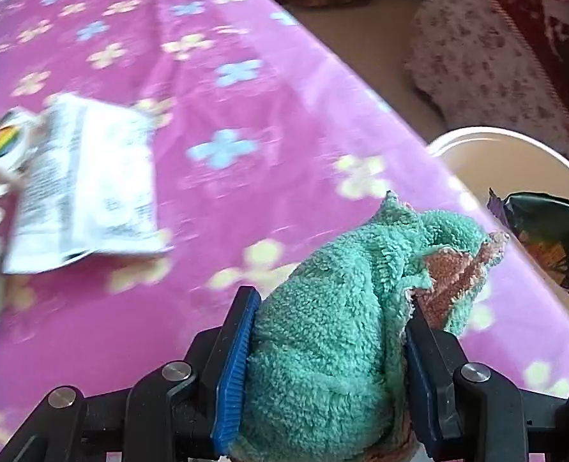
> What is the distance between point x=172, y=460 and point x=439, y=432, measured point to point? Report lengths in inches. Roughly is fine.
The distance is about 2 in.
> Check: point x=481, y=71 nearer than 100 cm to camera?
Yes
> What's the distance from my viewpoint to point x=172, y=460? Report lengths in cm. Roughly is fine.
About 6 cm.
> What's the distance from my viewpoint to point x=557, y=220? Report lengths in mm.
About 141 mm.
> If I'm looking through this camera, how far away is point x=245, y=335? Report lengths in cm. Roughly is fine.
The depth is 10 cm.
